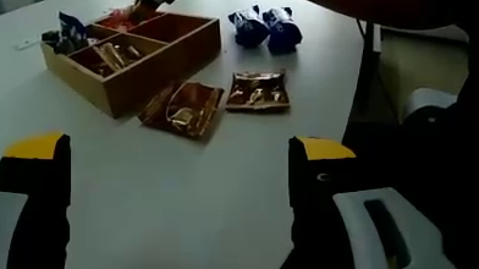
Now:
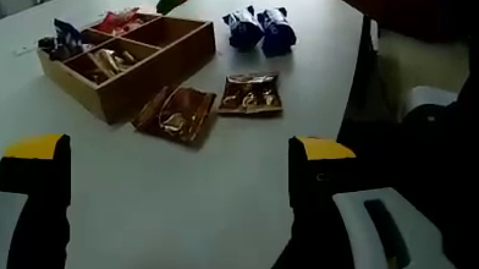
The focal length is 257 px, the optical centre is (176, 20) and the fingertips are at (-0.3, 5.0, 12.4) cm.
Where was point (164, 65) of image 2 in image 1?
[169, 60]
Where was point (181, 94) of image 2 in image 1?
[188, 88]
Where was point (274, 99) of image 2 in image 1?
[281, 95]
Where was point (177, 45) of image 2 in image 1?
[183, 41]
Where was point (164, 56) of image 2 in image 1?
[170, 52]
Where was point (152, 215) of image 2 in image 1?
[158, 212]
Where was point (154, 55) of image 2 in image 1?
[160, 50]
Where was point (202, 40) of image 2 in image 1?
[207, 38]
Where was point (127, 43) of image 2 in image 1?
[133, 38]
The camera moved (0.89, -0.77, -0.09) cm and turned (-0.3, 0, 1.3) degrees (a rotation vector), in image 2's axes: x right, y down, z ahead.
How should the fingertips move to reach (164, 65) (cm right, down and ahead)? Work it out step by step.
In image 1: (169, 60)
Lens distortion: small
With the camera's turn undone = (169, 60) rotated by (0.3, 0, -1.3) degrees = (170, 59)
Disparity in x = 170 - 164 = 6 px, too small to triangulate
Depth by eye ≈ 31.0 cm
Right of the camera = (x - centre x) * depth / focal length = (164 - 176) * 31.0 / 257 = -1.4 cm
Down from the camera = (y - centre y) * depth / focal length = (65 - 20) * 31.0 / 257 = 5.4 cm
Offset = (right, down, depth) - fingertips = (-1.4, 5.4, 31.0) - (-0.3, 5.0, 12.4) = (-1.1, 0.4, 18.6) cm
If I closed now, would that point be between the fingertips? no
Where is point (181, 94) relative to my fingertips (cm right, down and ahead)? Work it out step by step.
In image 1: (188, 88)
Lens distortion: small
With the camera's turn undone = (188, 88) rotated by (0.3, 0, -1.3) degrees = (190, 86)
Disparity in x = 190 - 181 = 9 px, too small to triangulate
Depth by eye ≈ 25.6 cm
Right of the camera ≈ 0.5 cm
Down from the camera ≈ 7.6 cm
Offset = (right, down, depth) - fingertips = (0.5, 7.6, 25.6) - (-0.3, 5.0, 12.4) = (0.8, 2.6, 13.2) cm
If I closed now, would that point be between the fingertips? no
